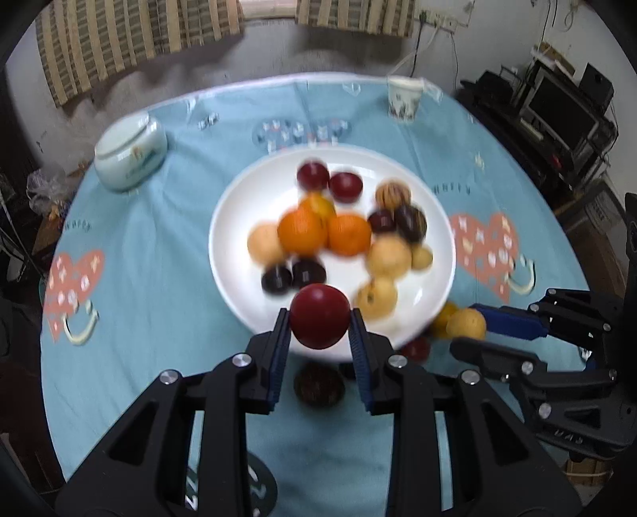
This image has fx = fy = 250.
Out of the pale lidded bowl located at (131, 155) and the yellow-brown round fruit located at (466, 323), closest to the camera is the yellow-brown round fruit.
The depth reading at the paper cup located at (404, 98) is 35.7 cm.
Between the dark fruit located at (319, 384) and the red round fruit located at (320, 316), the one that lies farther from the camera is the dark fruit.
